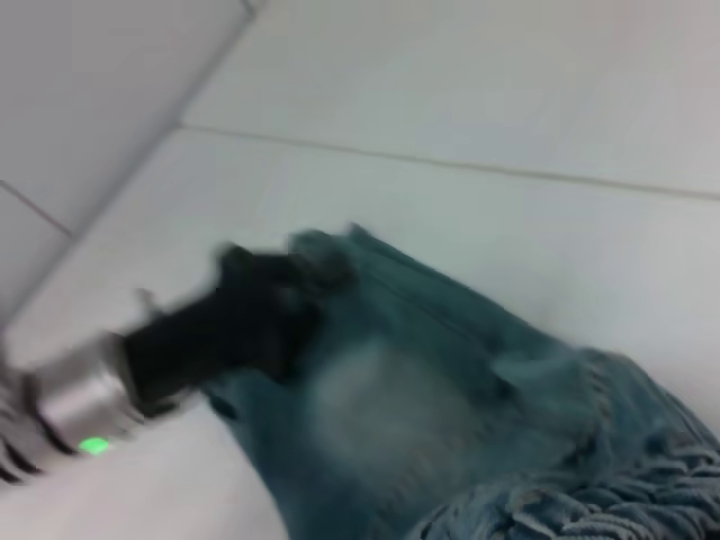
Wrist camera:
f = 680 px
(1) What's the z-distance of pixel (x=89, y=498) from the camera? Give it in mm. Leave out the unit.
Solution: 559
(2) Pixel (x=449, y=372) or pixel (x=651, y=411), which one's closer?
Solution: pixel (x=651, y=411)
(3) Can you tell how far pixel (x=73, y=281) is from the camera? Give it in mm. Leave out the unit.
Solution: 784
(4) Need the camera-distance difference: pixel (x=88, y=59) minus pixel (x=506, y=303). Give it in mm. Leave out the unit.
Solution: 360
